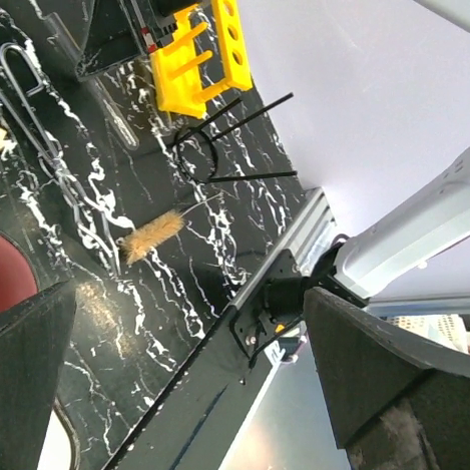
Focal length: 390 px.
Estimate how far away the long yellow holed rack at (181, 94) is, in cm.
48.0
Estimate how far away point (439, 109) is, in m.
0.620
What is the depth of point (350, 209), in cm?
79.1
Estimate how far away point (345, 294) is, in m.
0.464
